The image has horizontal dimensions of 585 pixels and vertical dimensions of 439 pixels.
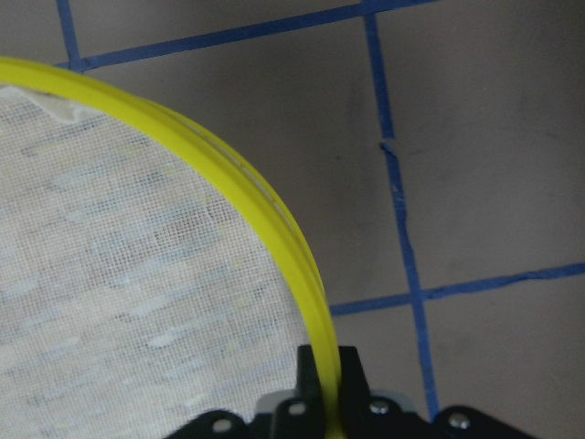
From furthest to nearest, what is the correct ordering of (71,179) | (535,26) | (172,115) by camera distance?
(535,26) → (71,179) → (172,115)

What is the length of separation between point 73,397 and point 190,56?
26.8cm

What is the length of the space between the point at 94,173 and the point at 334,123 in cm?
23.1

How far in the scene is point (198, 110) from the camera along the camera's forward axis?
0.348 m

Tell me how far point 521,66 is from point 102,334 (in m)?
0.351

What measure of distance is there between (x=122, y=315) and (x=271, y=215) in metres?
0.079

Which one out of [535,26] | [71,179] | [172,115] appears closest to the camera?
[172,115]

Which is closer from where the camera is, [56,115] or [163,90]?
[56,115]

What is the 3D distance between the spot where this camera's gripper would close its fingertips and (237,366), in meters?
0.034

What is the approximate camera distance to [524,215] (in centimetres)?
35.2

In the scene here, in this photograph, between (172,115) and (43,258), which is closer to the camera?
(172,115)

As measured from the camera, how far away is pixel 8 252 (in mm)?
155

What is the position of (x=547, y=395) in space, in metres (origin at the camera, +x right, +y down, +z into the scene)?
(0.223, 0.155, 0.371)

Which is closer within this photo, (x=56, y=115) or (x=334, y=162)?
(x=56, y=115)

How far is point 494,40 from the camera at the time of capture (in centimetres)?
33.6

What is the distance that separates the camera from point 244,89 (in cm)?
34.5

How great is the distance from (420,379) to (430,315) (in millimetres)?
58

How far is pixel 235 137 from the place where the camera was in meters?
0.350

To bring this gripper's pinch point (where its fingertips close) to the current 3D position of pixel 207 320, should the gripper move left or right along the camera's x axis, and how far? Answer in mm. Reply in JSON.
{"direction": "left", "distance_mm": 45}

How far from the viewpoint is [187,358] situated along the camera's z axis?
0.164 metres

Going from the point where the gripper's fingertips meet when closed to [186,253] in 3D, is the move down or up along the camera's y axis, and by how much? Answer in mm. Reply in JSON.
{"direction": "up", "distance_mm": 45}

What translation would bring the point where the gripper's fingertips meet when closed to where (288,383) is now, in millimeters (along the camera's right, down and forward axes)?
(-14, 5, 1)

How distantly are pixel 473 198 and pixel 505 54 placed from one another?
0.381 ft

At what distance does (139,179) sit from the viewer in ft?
0.489

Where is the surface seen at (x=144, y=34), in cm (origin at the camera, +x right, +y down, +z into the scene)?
(-12.0, -14.9, 34.2)

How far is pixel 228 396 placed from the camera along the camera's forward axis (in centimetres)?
16.6

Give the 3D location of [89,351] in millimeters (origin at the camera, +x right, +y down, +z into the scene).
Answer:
(-79, 51, 163)
